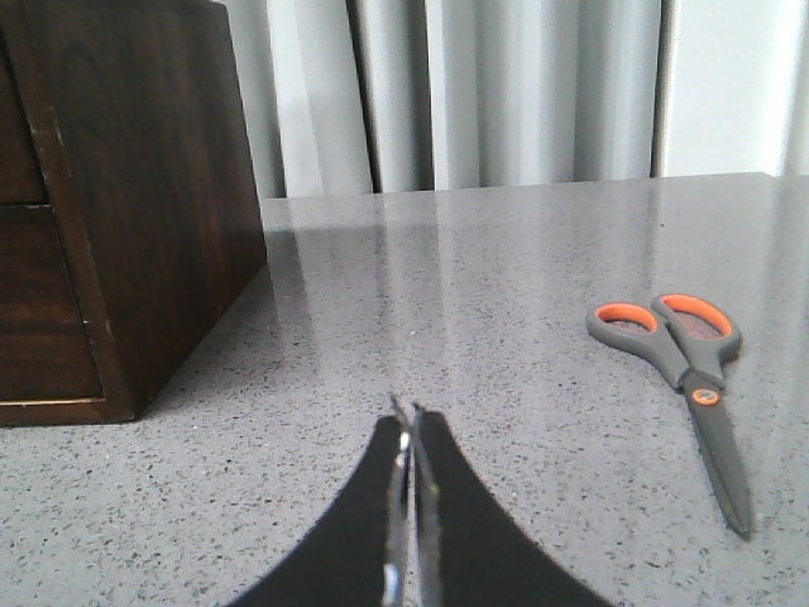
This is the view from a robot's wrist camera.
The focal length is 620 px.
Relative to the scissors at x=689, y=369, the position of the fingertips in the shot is lower.
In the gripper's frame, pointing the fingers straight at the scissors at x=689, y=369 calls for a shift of 5.5 in to the right and 2.9 in down.
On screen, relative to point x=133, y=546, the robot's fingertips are higher.
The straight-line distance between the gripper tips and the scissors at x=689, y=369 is 9.3 in.
